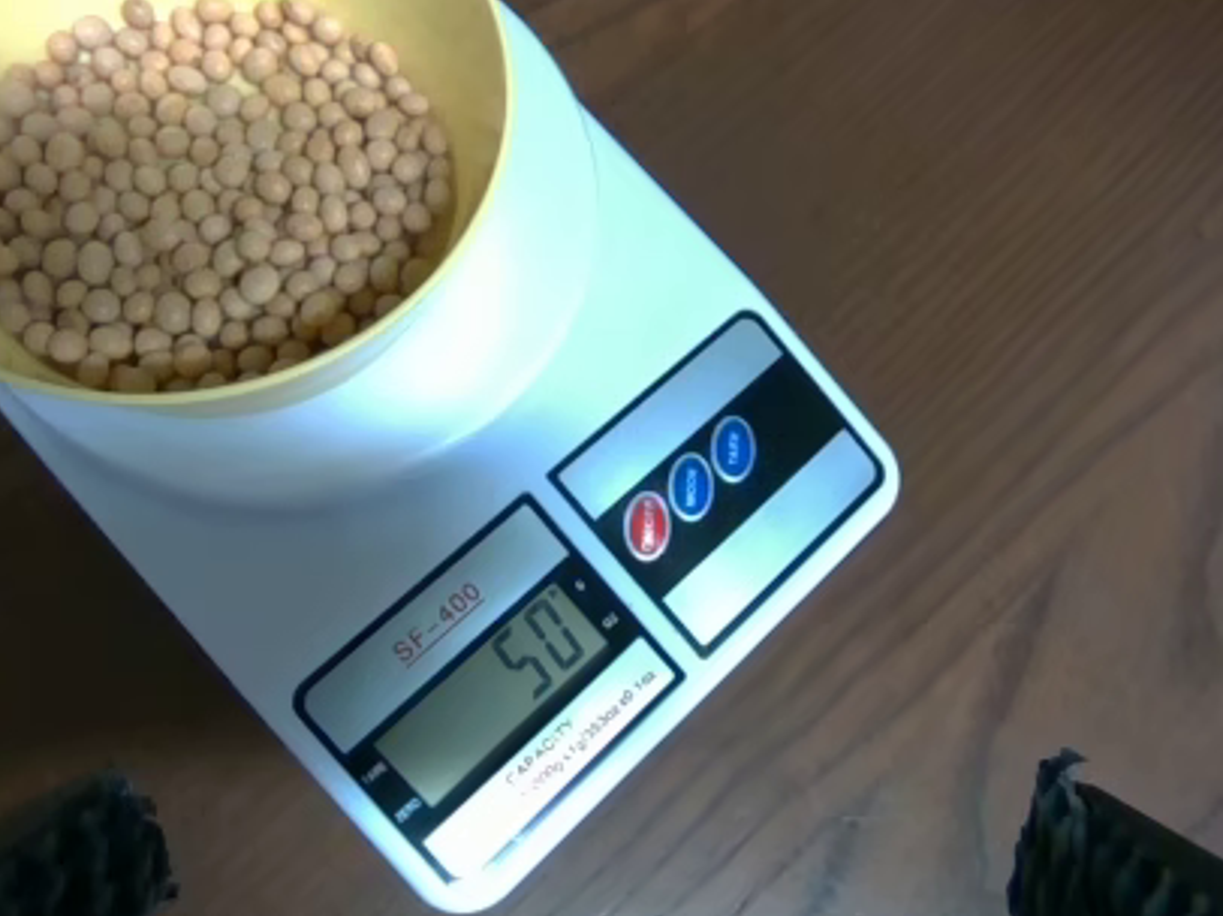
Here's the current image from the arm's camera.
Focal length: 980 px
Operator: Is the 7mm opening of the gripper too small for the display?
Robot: Yes.
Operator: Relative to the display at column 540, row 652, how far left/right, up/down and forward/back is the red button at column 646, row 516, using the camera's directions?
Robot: 24mm right, 30mm up and 11mm forward.
